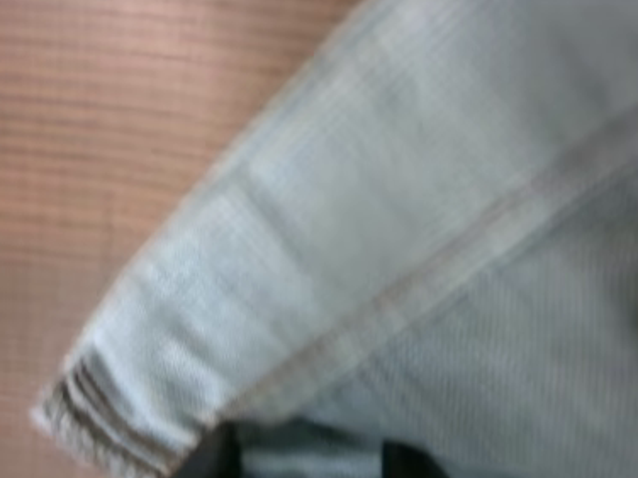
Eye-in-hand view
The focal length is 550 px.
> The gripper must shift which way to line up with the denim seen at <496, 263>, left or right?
Going by the photo, right.
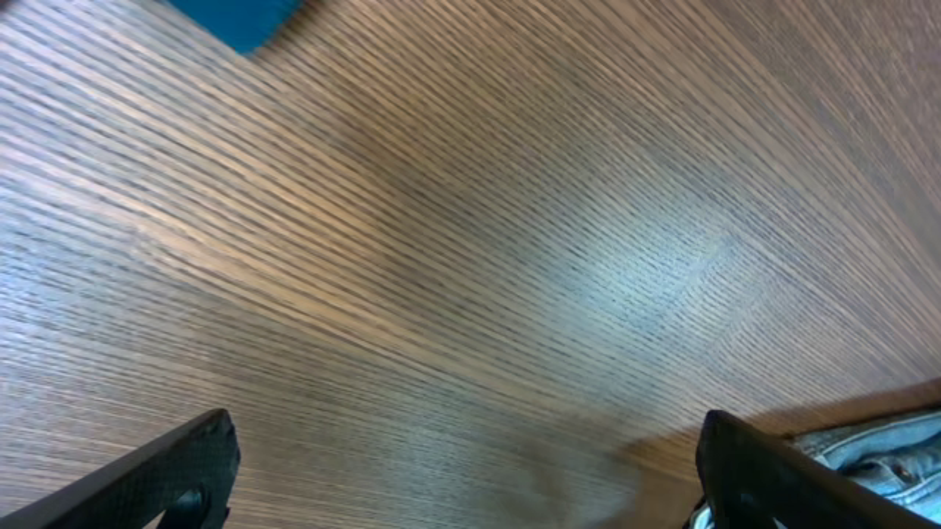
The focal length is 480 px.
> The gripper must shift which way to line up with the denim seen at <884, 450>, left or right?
Going by the photo, right.
